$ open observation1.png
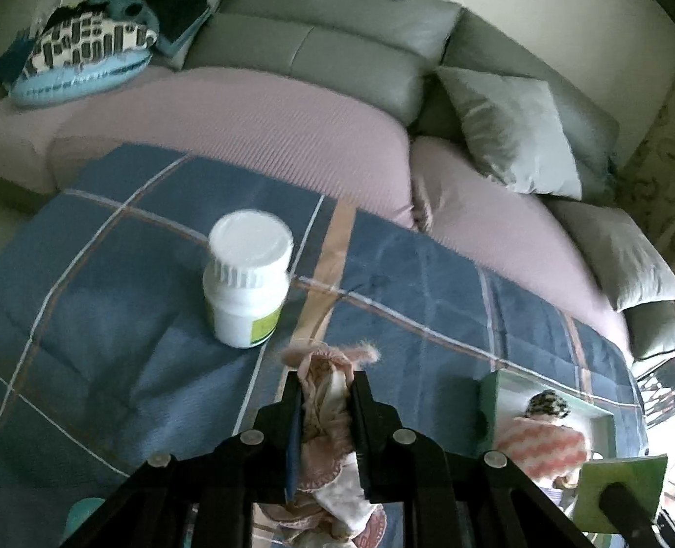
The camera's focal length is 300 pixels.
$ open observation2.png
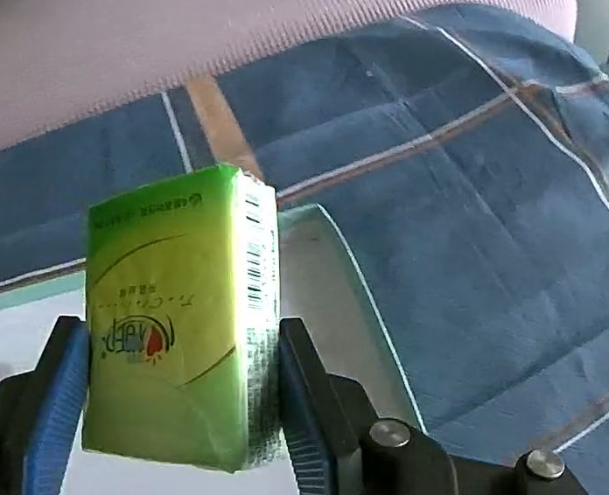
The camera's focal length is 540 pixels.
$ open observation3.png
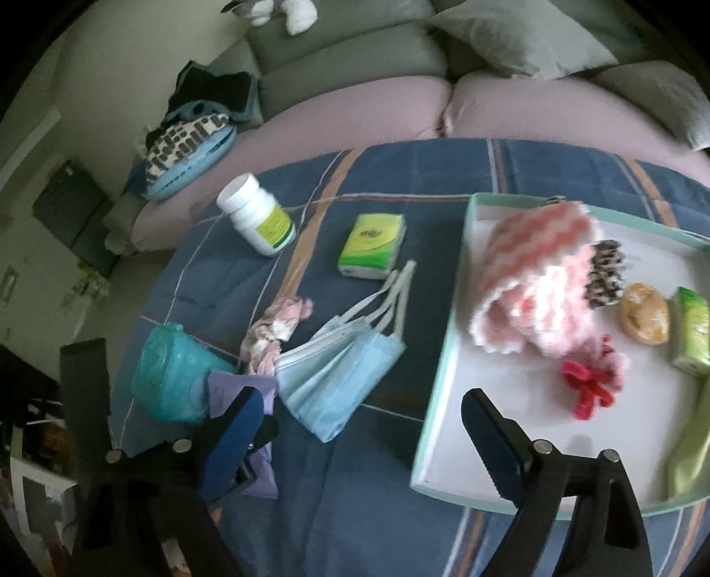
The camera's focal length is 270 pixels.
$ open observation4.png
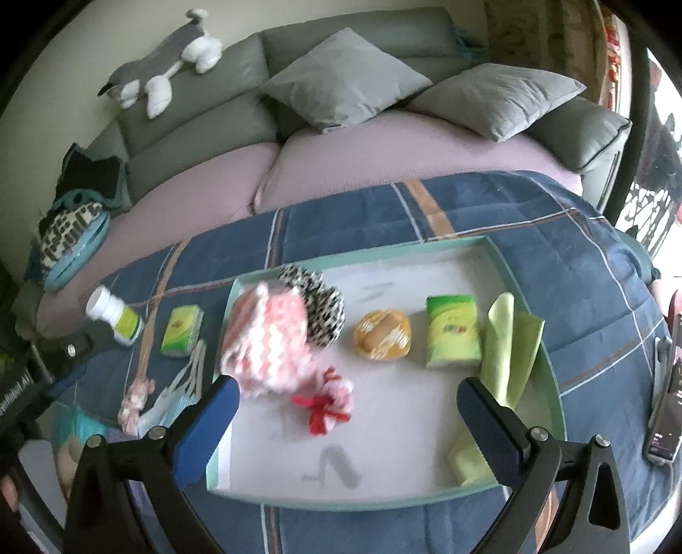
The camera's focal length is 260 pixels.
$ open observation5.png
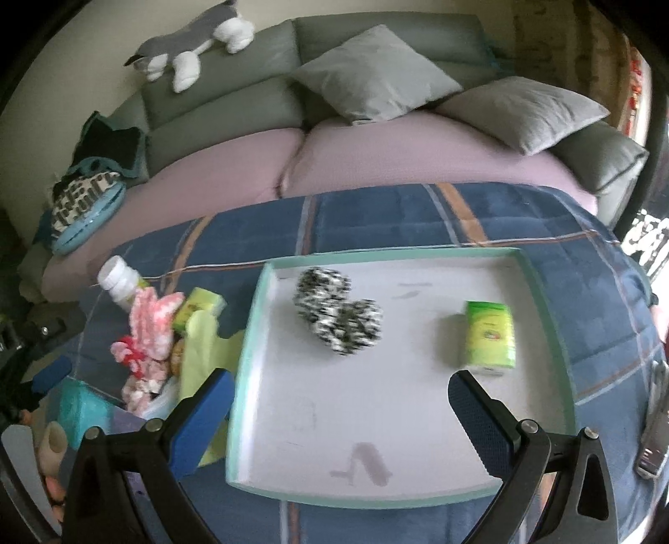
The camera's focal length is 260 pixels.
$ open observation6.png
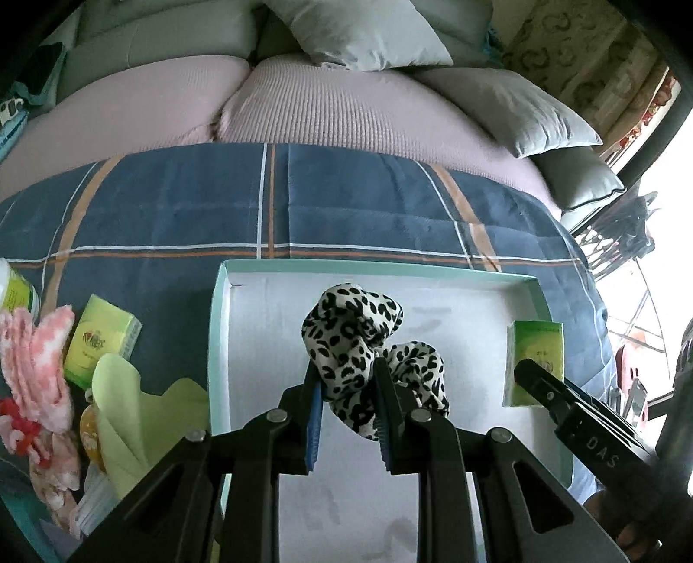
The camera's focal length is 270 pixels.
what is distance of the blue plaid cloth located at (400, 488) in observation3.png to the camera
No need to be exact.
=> About 0.15 meters.
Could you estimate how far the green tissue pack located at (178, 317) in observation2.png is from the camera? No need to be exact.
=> Estimated at 0.11 meters.
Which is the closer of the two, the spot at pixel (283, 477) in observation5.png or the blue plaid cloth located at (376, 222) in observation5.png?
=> The spot at pixel (283, 477) in observation5.png sits closer.
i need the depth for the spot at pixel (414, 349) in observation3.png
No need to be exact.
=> About 0.20 meters.
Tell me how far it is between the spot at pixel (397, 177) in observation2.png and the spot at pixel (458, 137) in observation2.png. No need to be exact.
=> Just about 0.06 meters.
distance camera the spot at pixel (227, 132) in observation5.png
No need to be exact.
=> 0.77 meters or so.
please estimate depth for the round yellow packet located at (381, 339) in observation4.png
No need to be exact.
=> Estimated at 0.22 meters.
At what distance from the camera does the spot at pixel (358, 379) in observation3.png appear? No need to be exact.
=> About 0.18 meters.
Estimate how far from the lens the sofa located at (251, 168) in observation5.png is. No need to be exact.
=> Roughly 0.56 meters.
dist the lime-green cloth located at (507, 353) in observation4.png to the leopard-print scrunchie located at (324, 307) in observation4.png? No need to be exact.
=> About 0.16 meters.
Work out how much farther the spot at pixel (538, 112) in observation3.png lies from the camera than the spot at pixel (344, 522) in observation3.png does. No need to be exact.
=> 0.15 meters.
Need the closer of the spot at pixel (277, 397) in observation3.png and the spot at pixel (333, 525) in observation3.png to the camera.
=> Pretty sure it's the spot at pixel (333, 525) in observation3.png.
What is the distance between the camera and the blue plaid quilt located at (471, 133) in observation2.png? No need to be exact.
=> About 0.36 meters.
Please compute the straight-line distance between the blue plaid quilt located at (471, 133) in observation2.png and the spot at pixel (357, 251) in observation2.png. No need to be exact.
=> I'd say 0.12 meters.
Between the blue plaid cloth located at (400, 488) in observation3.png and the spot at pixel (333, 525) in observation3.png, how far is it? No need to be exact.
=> They're about 0.06 meters apart.
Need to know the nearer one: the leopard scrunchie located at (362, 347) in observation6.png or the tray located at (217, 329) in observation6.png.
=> The leopard scrunchie is closer.
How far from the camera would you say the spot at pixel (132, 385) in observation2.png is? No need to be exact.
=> About 0.11 meters.
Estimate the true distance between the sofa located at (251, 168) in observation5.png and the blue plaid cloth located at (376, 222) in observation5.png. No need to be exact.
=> I get 0.42 meters.
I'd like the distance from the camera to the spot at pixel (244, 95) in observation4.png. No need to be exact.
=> 0.71 meters, roughly.
